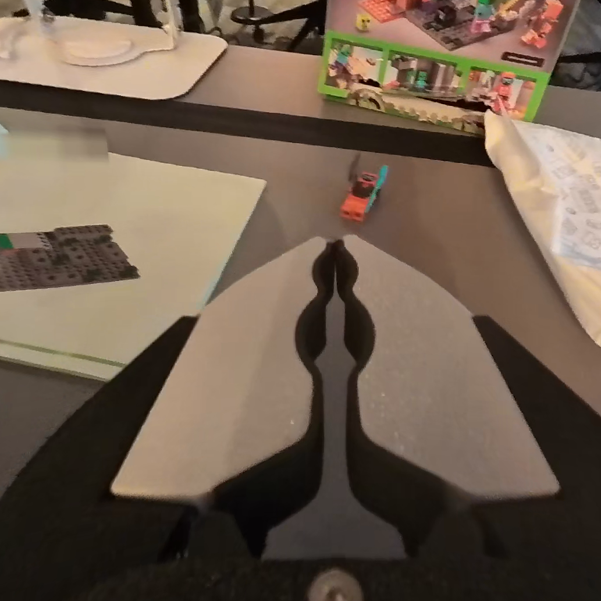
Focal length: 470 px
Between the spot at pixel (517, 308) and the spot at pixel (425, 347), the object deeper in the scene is the spot at pixel (517, 308).
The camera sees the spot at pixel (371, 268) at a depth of 10.9cm.
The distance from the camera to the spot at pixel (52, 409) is 22.1cm.
